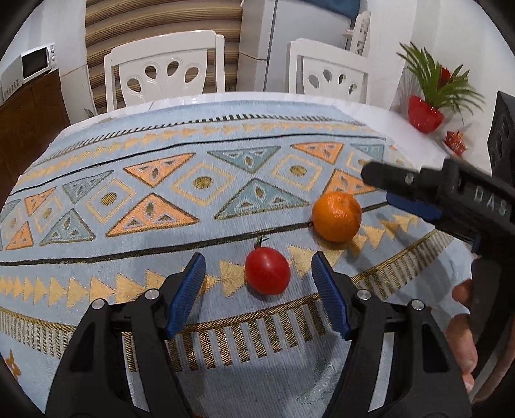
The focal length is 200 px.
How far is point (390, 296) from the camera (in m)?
0.123
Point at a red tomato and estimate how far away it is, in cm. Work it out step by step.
Location: (267, 269)
Edge pixels: (244, 270), (289, 270)
Span in the image = 289 - 244 = 45 px
Actual span ≈ 2.7 cm
Depth = focal length · actual span / span in the image = 200 · 2.7 / 45 = 12.0 cm
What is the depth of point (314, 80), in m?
0.537
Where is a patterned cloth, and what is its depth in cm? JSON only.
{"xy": [120, 201], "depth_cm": 15.6}
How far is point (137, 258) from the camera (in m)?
0.126
